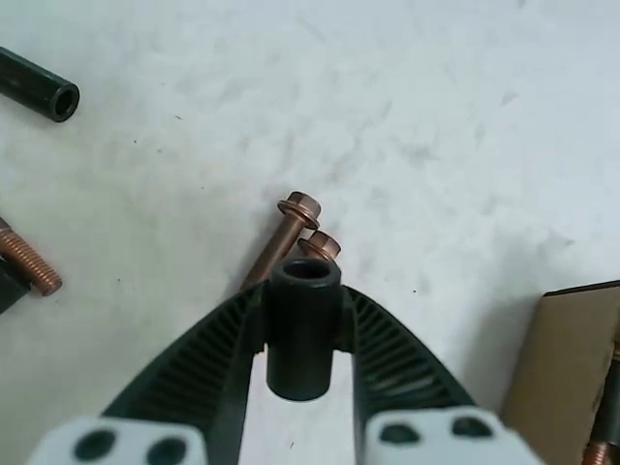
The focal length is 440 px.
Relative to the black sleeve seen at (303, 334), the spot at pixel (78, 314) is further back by 2.0 inches.
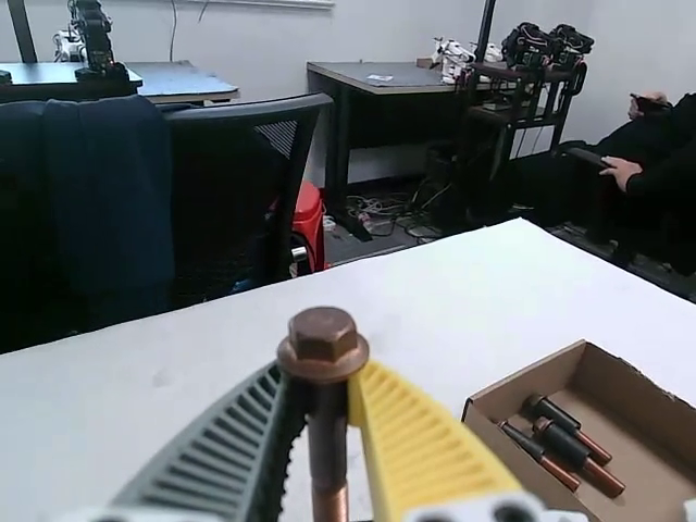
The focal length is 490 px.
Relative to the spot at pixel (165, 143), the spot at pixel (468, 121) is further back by 70.4 inches.
